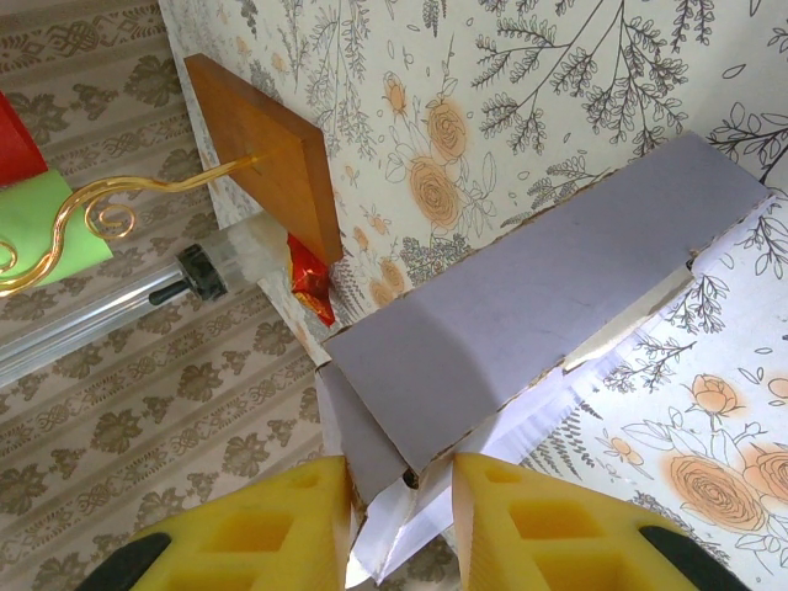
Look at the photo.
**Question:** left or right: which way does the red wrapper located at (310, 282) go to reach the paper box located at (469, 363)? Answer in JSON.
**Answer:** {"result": "right"}

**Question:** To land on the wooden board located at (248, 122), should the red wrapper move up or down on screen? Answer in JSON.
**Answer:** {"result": "up"}

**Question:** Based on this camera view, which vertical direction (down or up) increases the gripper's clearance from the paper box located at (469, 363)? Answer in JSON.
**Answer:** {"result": "down"}

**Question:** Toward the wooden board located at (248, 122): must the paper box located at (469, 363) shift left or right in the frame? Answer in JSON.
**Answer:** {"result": "left"}

